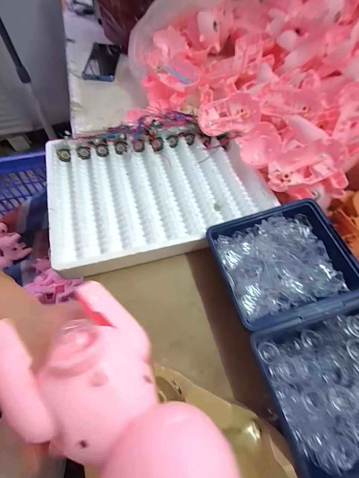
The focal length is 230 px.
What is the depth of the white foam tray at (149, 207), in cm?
38.6
